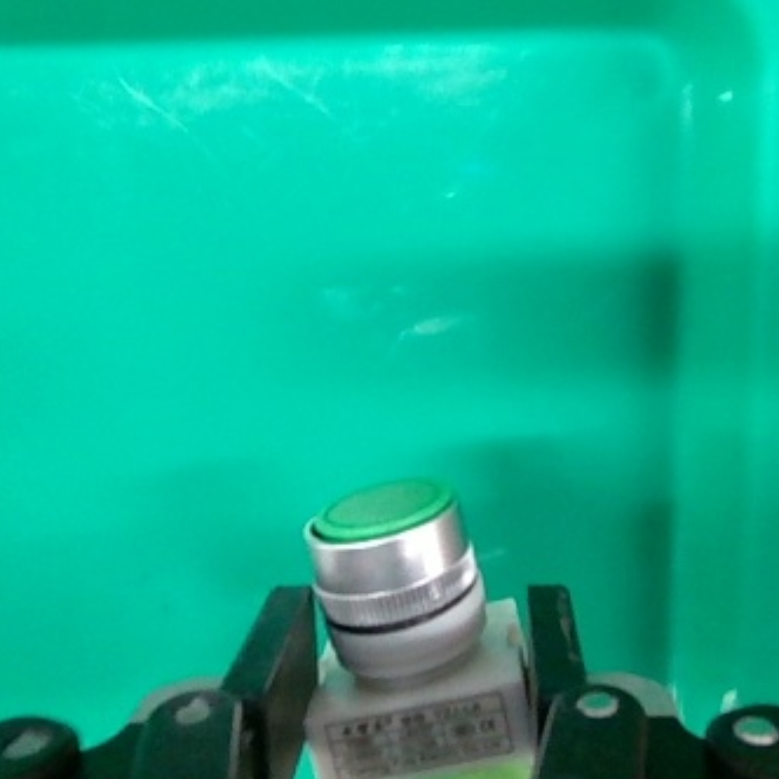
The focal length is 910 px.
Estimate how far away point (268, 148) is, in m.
0.21
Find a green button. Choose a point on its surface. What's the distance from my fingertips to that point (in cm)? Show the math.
Where the fingertips would meet: pixel (421, 677), depth ≈ 16.4 cm
Green button: pixel (374, 512), depth ≈ 15.2 cm
Forward = object depth − fingertip depth = 15.2 − 16.4 = -1.2 cm
Right of the fingertips ≈ -0.7 cm
Down from the fingertips ≈ -3.2 cm
Total distance = √(forward² + right² + down²) = √((-1.2)² + (-0.7)² + (-3.2)²) = 3.5 cm
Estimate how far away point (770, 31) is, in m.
0.18
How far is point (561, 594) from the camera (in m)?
0.15
